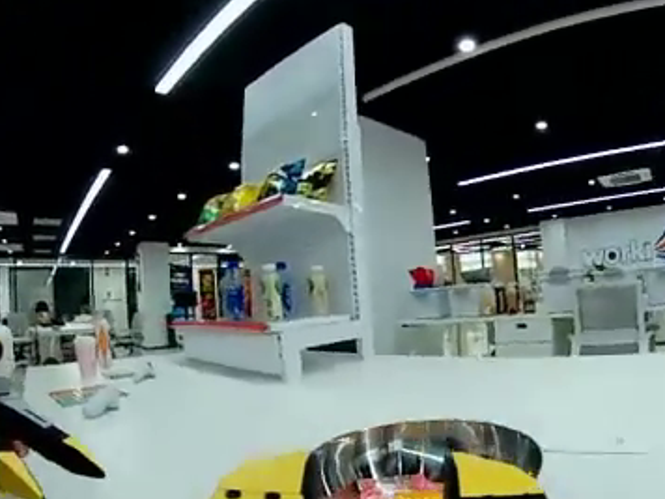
The camera is separated from the bowl located at <421, 462> by 0.328 metres.
From the camera's viewpoint, the closer of the spot at <182, 88> and the spot at <585, 331> is the spot at <585, 331>.
The estimated depth of the spot at <396, 464> from the camera is 0.335 metres.
